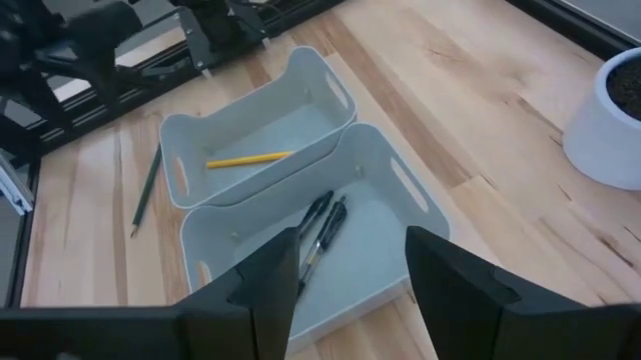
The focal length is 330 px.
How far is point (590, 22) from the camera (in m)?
0.364
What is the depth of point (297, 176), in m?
0.318
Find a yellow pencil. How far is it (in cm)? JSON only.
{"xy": [245, 160], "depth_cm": 40.1}
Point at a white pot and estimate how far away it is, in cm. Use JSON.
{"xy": [602, 135], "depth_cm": 26.0}
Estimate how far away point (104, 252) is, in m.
0.398
